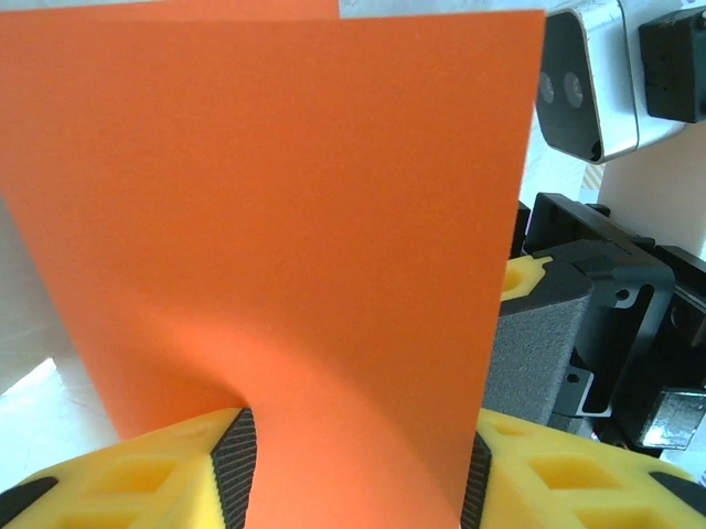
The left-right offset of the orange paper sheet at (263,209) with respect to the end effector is 1.4 cm left.
